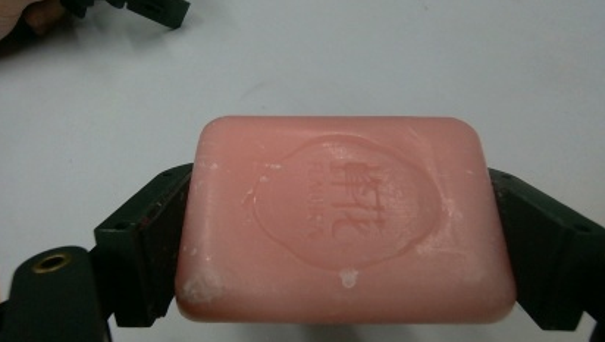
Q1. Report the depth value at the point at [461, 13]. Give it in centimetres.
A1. 24.1 cm

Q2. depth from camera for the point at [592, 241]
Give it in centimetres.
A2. 6.1 cm

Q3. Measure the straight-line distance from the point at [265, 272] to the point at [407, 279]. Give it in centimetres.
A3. 3.1 cm

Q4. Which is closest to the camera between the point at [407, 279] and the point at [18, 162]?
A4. The point at [407, 279]

